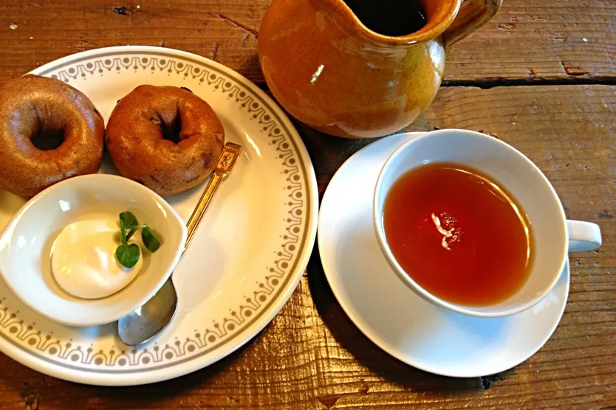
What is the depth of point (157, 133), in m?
0.408
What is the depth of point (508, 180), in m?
0.373
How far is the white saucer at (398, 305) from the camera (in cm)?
38.6
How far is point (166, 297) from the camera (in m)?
0.373
